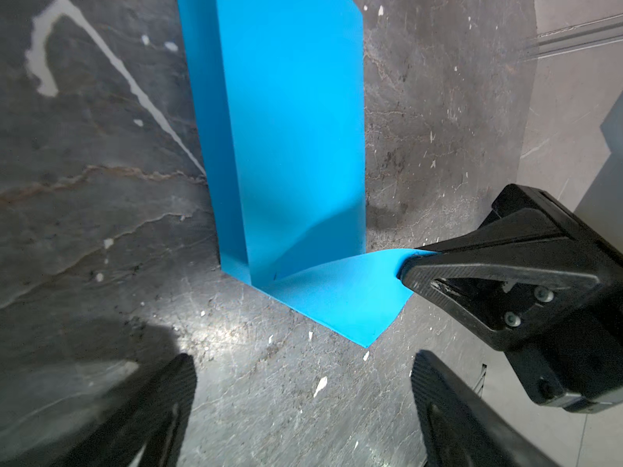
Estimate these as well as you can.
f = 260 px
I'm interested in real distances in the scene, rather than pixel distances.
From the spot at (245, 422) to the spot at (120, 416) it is 0.075 m.
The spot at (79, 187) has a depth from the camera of 0.069 m.
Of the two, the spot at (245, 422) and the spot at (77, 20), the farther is the spot at (245, 422).
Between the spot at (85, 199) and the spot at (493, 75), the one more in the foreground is the spot at (85, 199).
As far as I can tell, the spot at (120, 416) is 0.067 m from the camera.
